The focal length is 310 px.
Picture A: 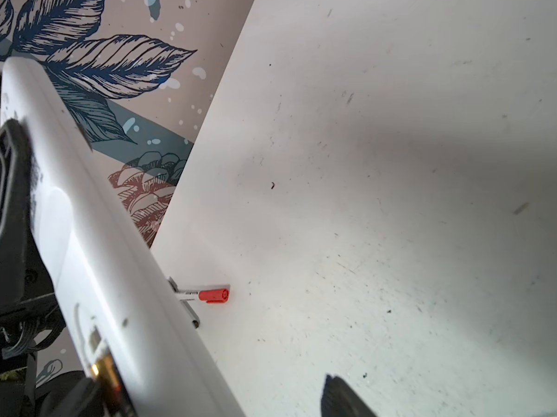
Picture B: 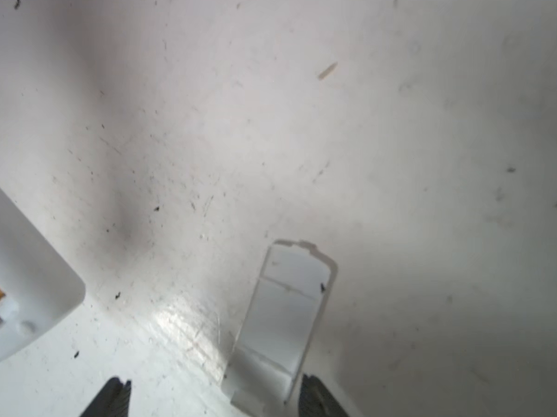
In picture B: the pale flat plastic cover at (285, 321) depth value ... 12.1 cm
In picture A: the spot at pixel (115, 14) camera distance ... 45.4 cm
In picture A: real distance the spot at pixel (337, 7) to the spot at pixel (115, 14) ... 33.9 cm
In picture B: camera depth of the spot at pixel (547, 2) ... 12.0 cm
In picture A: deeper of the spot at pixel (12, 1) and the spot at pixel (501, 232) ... the spot at pixel (12, 1)
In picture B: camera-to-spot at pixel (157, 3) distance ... 14.7 cm
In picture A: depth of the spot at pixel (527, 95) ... 21.7 cm
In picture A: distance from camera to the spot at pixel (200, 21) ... 53.5 cm
